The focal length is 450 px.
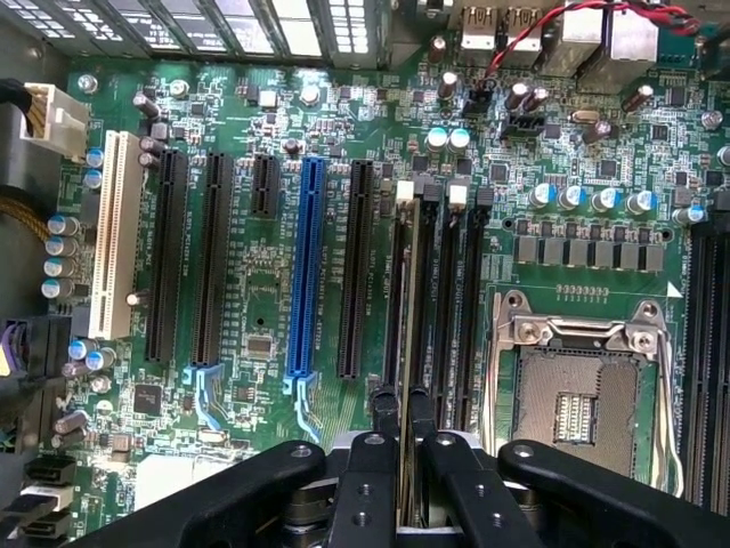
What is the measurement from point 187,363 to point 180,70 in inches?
5.09

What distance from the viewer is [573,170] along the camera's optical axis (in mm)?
189

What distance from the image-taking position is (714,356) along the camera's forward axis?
0.18 meters

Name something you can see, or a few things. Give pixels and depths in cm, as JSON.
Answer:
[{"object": "motherboard", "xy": [252, 331], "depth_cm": 19.4}, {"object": "CPU socket", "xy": [576, 389], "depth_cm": 18.5}, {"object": "ram", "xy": [405, 331], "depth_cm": 18.7}]

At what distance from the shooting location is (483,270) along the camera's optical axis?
0.623ft

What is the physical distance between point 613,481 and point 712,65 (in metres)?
0.19

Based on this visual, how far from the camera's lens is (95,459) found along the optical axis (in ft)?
0.64

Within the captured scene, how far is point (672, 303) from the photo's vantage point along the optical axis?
18.6cm

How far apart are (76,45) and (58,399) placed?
0.15m

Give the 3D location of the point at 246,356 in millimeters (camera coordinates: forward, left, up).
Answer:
(193, 51, -33)

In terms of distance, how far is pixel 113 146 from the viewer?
18.2 centimetres

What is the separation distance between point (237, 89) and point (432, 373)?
149mm

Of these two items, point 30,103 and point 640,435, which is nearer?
point 30,103

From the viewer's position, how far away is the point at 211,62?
0.650 ft

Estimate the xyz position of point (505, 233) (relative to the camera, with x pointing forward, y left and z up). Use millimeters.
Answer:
(190, -60, 19)

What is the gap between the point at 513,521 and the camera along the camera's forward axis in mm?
74

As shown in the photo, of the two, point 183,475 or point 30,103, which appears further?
point 183,475
